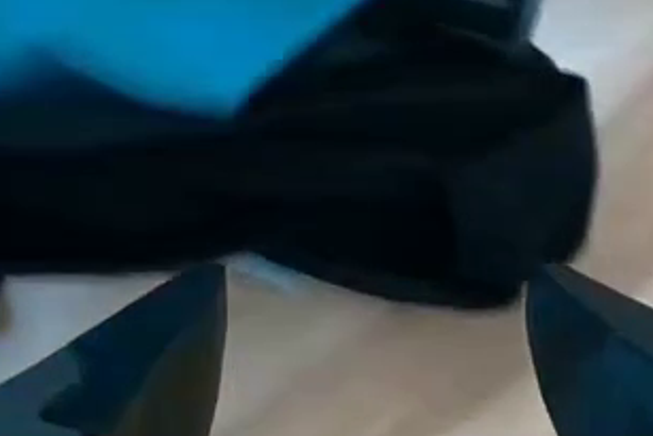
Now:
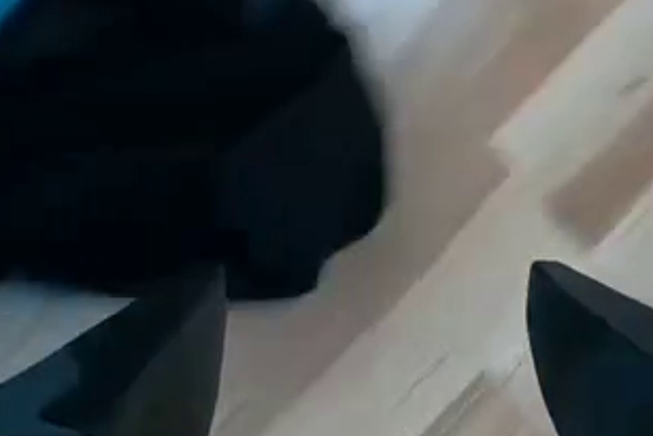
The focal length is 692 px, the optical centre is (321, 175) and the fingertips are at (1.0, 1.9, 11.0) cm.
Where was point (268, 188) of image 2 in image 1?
[493, 205]
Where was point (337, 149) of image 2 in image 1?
[555, 184]
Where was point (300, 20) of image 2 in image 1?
[547, 69]
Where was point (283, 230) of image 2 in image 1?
[494, 247]
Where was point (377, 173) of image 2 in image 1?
[583, 214]
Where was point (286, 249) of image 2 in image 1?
[490, 266]
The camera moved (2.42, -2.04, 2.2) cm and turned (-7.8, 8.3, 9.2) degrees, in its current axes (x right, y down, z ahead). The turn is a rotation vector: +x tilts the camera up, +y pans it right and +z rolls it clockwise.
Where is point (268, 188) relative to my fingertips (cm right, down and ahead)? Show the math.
In image 1: (493, 205)
Lens distortion: small
With the camera's turn undone = (493, 205) rotated by (7.8, -8.3, -9.2) degrees = (386, 92)
Disparity in x = 386 - 268 = 118 px
Pixels from centre = 386 - 321 = 65 px
Depth = (focal length * move right - pixels from centre * move ahead) / disparity = (692 * 2.42 - 65 * 2.2) / 118 = (1674.64 - 143) / 118 = 1531.64 / 118 = 13.0 cm
Right of the camera = (x - centre x) * depth / focal length = (268 - 321) * 13.0 / 692 = -1.0 cm
Down from the camera = (y - centre y) * depth / focal length = (188 - 175) * 13.0 / 692 = 0.2 cm
From the fingertips = (right, down, depth) - fingertips = (-1.0, 0.2, 13.0) - (1.0, 1.9, 11.0) = (-2.0, -1.7, 2.0) cm
Would the fingertips close on that exact spot? no
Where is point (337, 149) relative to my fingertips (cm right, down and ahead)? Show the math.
In image 1: (555, 184)
Lens distortion: small
With the camera's turn undone = (555, 184) rotated by (7.8, -8.3, -9.2) degrees = (441, 62)
Disparity in x = 441 - 337 = 104 px
Pixels from centre = 441 - 321 = 120 px
Depth = (focal length * move right - pixels from centre * move ahead) / disparity = (692 * 2.42 - 120 * 2.2) / 104 = (1674.64 - 264) / 104 = 1410.64 / 104 = 13.6 cm
Right of the camera = (x - centre x) * depth / focal length = (337 - 321) * 13.6 / 692 = 0.3 cm
Down from the camera = (y - centre y) * depth / focal length = (149 - 175) * 13.6 / 692 = -0.5 cm
From the fingertips = (right, down, depth) - fingertips = (0.3, -0.5, 13.6) - (1.0, 1.9, 11.0) = (-0.7, -2.4, 2.6) cm
Would the fingertips close on that exact spot? no
